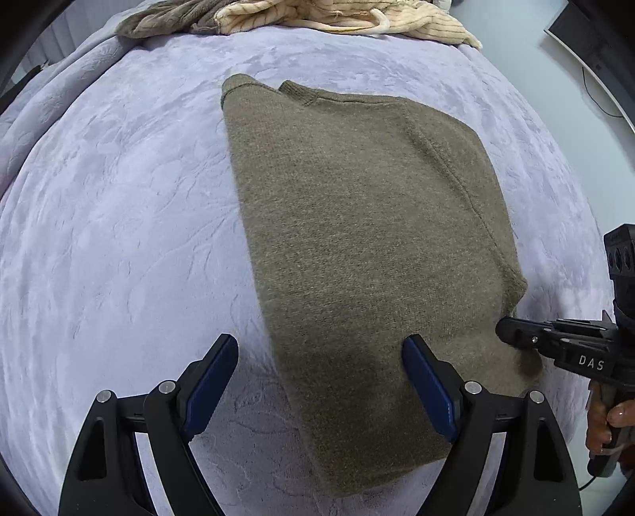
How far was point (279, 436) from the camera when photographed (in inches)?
4.71

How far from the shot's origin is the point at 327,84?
7.84 inches

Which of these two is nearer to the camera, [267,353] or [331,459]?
[331,459]

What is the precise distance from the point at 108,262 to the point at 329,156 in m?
0.173

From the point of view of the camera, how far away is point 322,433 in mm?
99

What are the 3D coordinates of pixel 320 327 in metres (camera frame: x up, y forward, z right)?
(-0.026, 0.110, 0.001)

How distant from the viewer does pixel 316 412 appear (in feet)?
0.330

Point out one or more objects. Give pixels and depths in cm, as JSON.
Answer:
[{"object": "lavender bed", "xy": [119, 238], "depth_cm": 13.7}, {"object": "olive sweater", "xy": [357, 238], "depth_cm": 12.4}]

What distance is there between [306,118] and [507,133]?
317 mm

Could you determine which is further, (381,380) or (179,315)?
(179,315)

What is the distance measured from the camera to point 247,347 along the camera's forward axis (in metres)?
0.135

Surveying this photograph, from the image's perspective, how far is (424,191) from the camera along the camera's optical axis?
144 millimetres

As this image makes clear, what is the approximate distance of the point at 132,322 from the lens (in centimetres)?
12.6

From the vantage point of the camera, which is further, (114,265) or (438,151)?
(438,151)

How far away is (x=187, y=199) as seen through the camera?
154 millimetres

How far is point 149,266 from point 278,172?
107 millimetres

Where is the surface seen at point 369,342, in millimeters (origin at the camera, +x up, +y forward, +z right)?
(-35, 112, 24)

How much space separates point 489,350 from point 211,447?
18.9 cm
